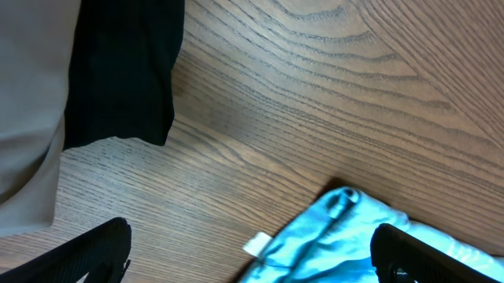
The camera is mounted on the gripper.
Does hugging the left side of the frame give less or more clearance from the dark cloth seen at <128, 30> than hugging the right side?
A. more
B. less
B. less
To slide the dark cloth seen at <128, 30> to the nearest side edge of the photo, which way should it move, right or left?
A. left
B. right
A. left
